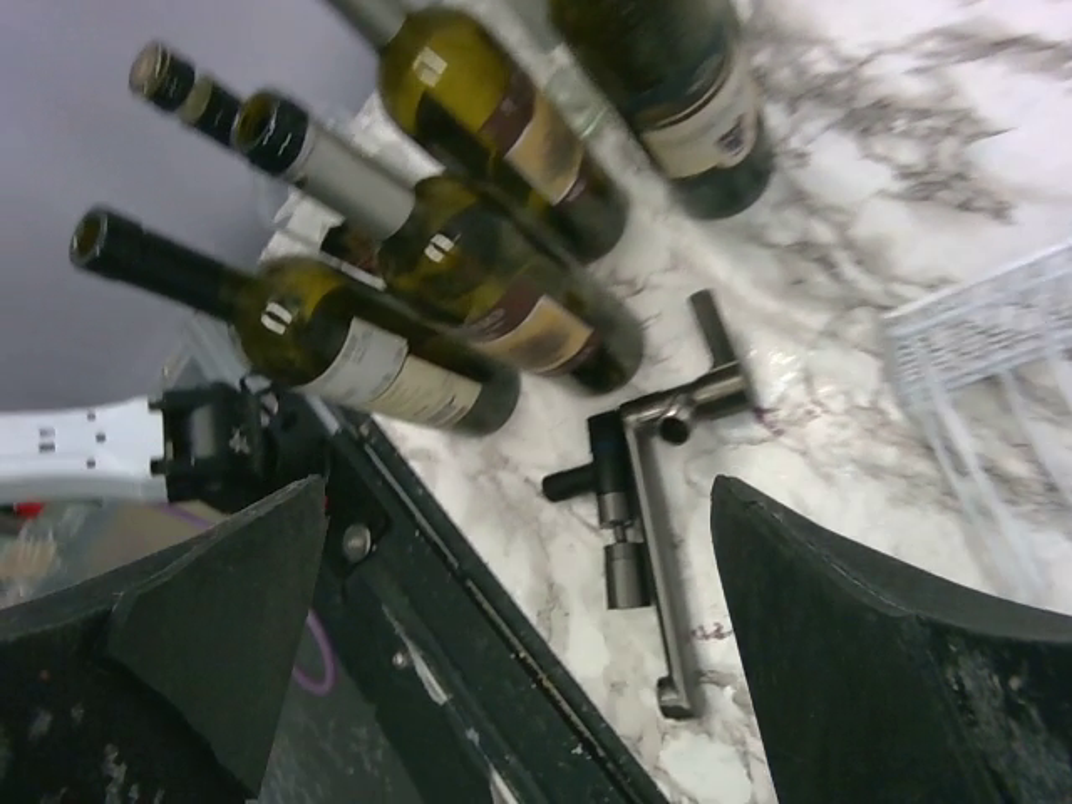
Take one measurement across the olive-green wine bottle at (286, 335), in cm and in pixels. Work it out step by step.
True size: about 6.7 cm
Edges: (267, 375), (322, 263)
Size in pixels = sqrt((322 - 267)^2 + (375 - 263)^2) = 125 px
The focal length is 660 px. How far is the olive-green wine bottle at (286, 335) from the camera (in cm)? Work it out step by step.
Distance = focal length * true size / size in pixels = 660 * 6.7 / 125 = 35.4 cm
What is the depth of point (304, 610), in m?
0.14
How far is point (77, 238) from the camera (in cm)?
27.4
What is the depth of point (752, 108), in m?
0.37
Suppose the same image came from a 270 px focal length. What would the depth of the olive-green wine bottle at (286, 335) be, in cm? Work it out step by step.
Distance = focal length * true size / size in pixels = 270 * 6.7 / 125 = 14.5 cm
